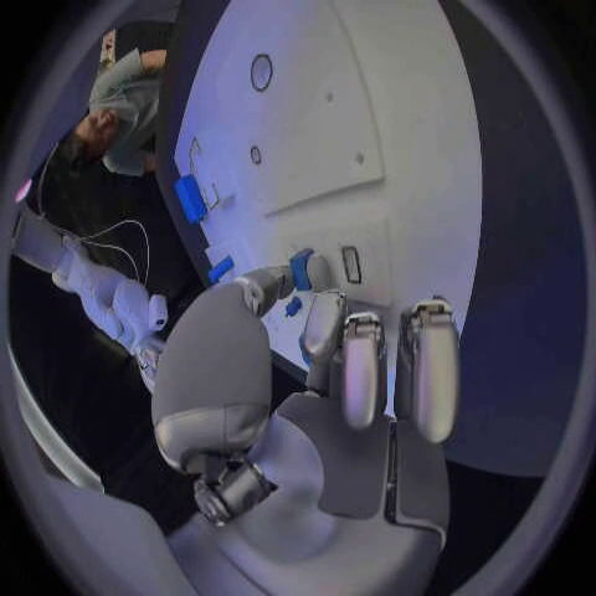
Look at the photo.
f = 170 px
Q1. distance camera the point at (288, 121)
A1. About 8.3 cm

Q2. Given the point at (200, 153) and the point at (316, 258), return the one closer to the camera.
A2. The point at (316, 258)

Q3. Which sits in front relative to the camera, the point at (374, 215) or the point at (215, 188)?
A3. The point at (374, 215)

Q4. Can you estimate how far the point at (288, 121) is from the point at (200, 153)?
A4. About 15.3 cm

